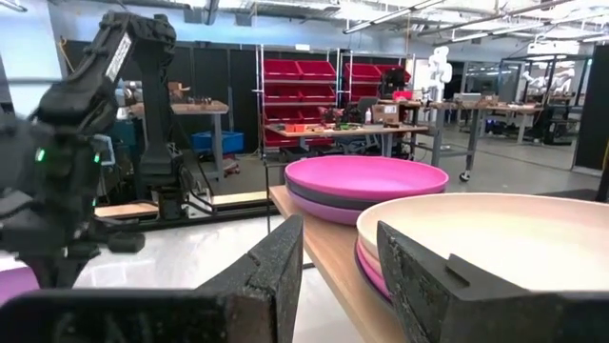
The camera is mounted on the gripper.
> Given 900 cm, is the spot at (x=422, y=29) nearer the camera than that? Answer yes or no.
yes
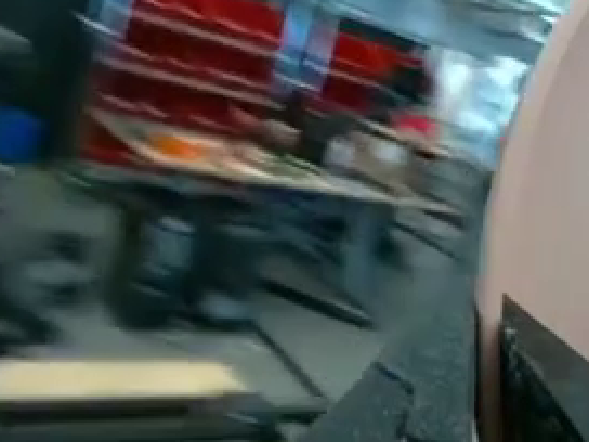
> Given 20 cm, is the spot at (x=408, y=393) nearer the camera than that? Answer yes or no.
yes
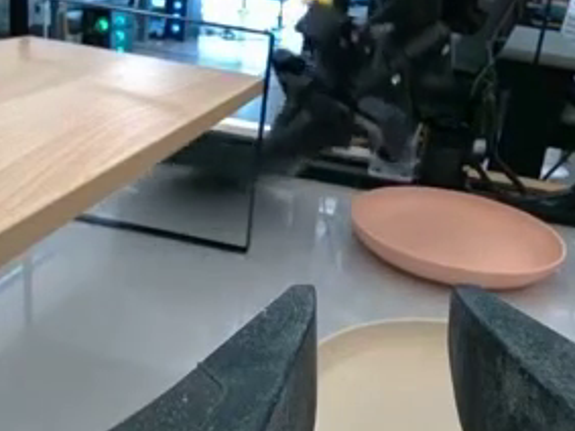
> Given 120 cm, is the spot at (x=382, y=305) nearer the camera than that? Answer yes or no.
yes
